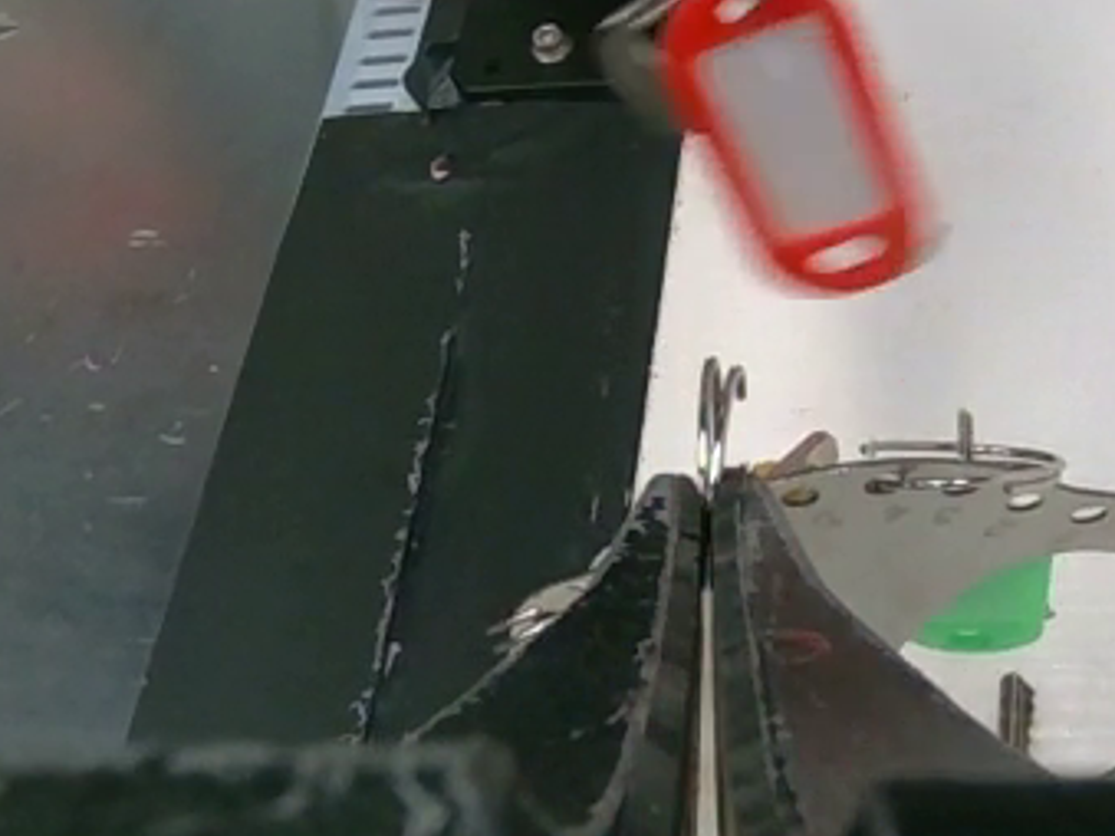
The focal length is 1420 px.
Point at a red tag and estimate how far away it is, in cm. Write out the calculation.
Position in the image: (774, 80)
Opposite edges: (721, 163), (880, 84)
Size in pixels = sqrt((880 - 721)^2 + (163 - 84)^2) = 178 px
Physical size: about 1.9 cm
Distance from the camera = focal length * physical size / size in pixels = 1420 * 1.9 / 178 = 15.2 cm
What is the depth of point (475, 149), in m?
0.46
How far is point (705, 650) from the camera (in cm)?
10.2
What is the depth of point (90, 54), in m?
0.52
